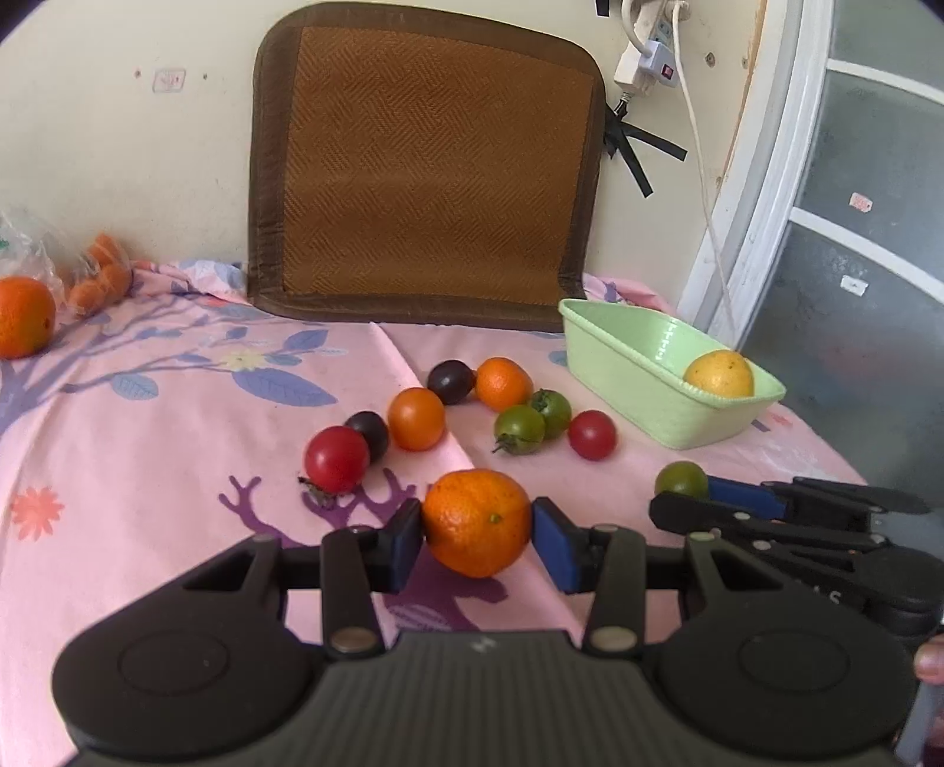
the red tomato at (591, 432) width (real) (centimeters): 3
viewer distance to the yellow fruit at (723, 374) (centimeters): 30
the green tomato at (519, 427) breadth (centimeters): 3
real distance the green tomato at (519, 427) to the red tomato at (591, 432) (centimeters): 4
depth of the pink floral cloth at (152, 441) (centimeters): 17
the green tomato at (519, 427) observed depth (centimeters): 23
